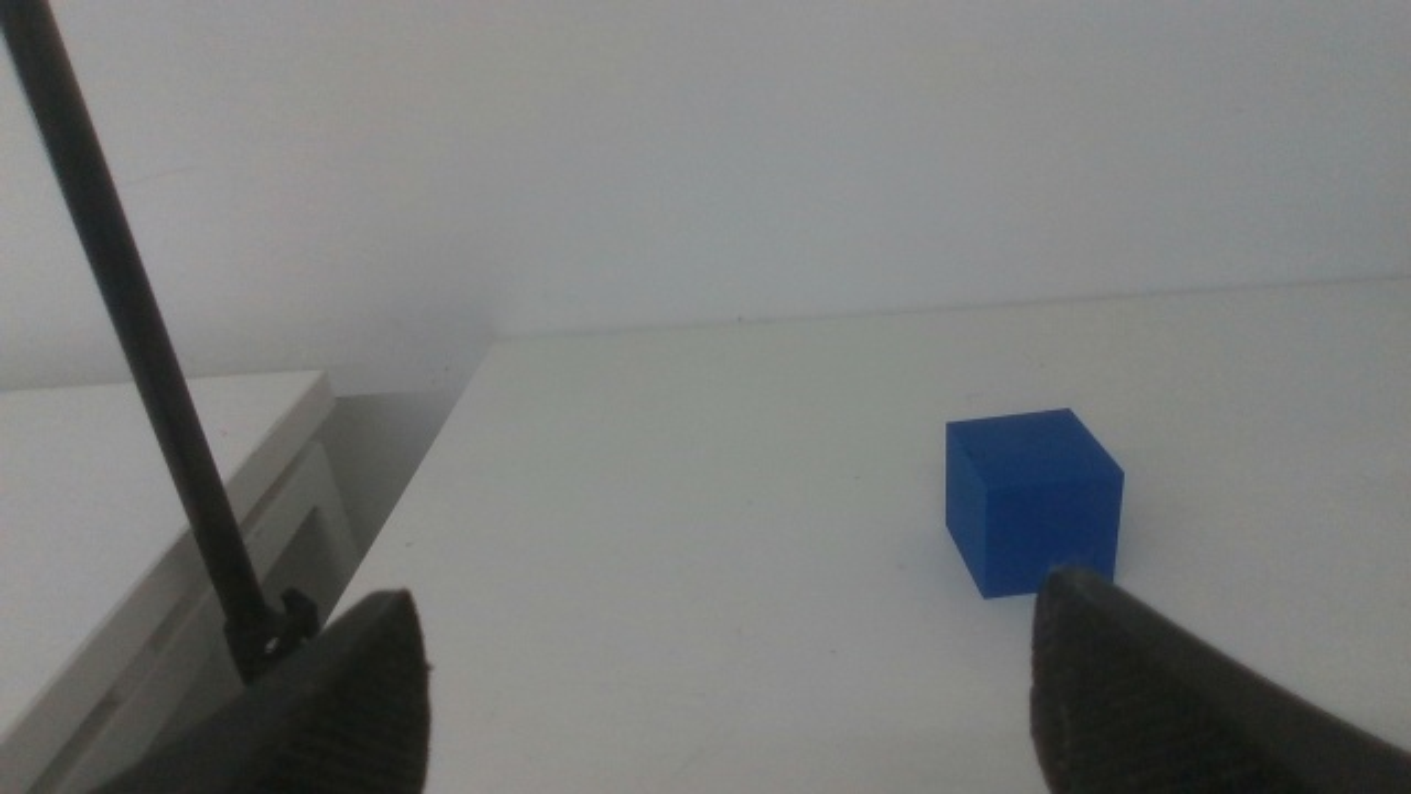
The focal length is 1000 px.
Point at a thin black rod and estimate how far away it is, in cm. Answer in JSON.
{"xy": [144, 356], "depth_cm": 43.1}
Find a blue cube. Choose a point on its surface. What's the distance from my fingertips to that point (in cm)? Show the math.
Where the fingertips would meet: pixel (738, 657), depth: about 11.9 cm
Blue cube: pixel (1035, 501), depth: about 36.4 cm
Ahead = object depth - fingertip depth = 36.4 - 11.9 = 24.5 cm
Right of the fingertips: about 11.6 cm
Down from the fingertips: about 0.7 cm
Straight-line distance = sqrt(ahead^2 + right^2 + down^2) = sqrt(24.5^2 + 11.6^2 + 0.7^2) = 27.1 cm
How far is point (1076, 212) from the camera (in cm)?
60.2
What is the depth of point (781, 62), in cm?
57.0
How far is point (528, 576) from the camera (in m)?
0.432
